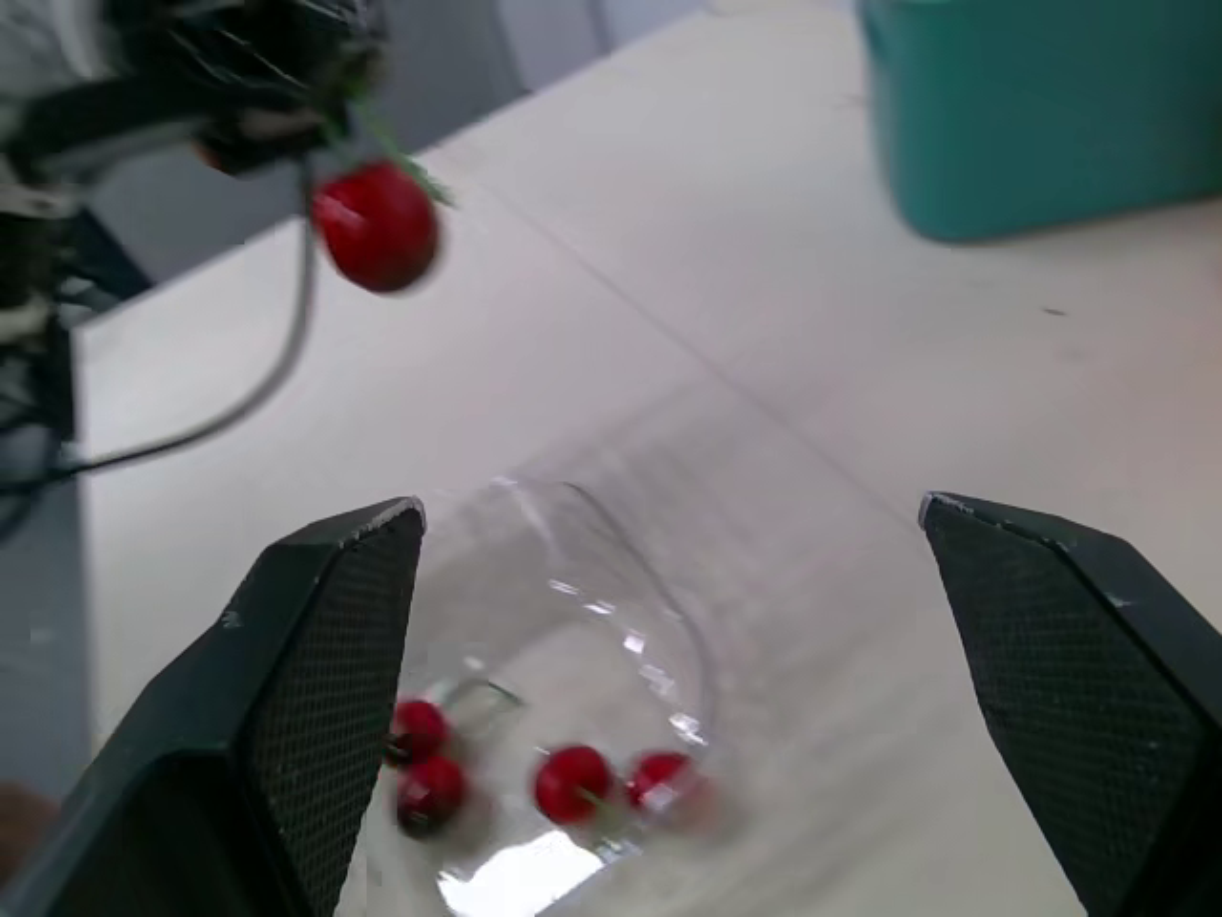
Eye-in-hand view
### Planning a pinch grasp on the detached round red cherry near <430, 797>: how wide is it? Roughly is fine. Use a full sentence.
Width-wise, the detached round red cherry near <430, 797> comes in at 26 mm.

